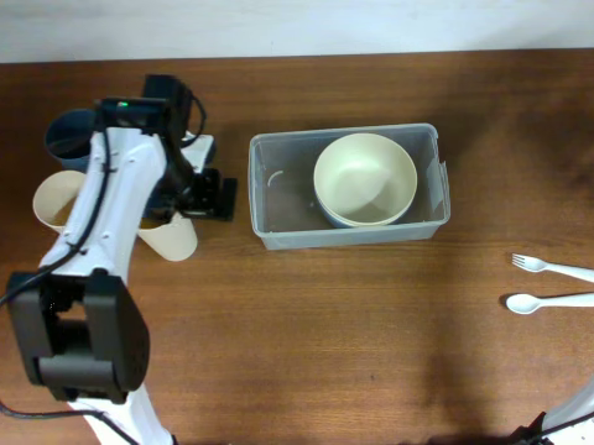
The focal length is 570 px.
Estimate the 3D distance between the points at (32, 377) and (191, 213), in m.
0.311
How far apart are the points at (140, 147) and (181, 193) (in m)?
0.165
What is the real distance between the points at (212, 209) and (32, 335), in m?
0.313
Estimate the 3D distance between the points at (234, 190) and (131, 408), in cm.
32.2
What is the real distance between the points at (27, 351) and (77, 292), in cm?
6.3
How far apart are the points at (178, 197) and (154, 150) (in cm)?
15.7
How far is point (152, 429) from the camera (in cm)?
63.5
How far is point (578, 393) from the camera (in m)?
0.676
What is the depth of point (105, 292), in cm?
45.3
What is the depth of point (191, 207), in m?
0.749
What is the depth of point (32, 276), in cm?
46.3
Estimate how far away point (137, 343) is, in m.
0.510
